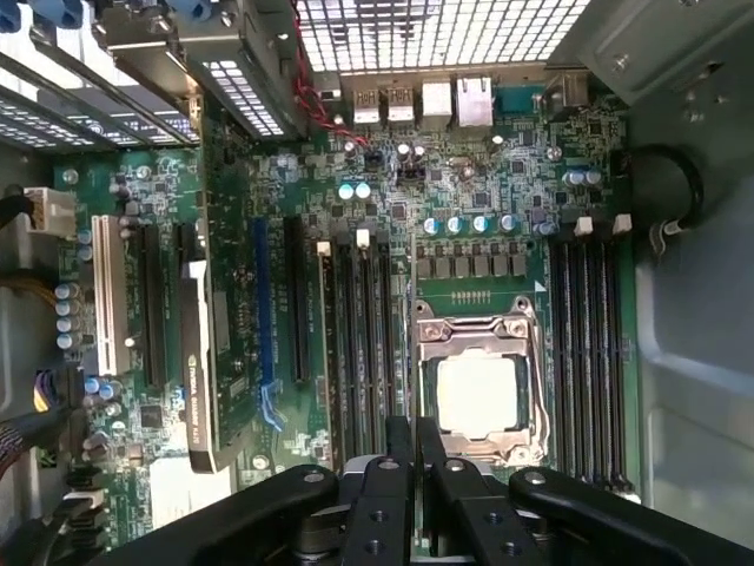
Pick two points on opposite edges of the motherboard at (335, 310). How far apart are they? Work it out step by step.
Real size ≈ 31.5 cm
Endpoints: (60, 331), (631, 288)
Size in pixels = √((631 - 60)² + (331 - 288)²) = 573 px
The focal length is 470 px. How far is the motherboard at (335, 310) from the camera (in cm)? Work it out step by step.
Distance from the camera = focal length · real size / size in pixels = 470 · 31.5 / 573 = 25.8 cm
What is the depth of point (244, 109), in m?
0.205
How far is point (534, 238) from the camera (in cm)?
25.6
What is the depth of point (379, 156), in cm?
24.0
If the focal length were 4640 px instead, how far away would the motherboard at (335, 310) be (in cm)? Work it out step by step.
Distance from the camera = focal length · real size / size in pixels = 4640 · 31.5 / 573 = 255.1 cm
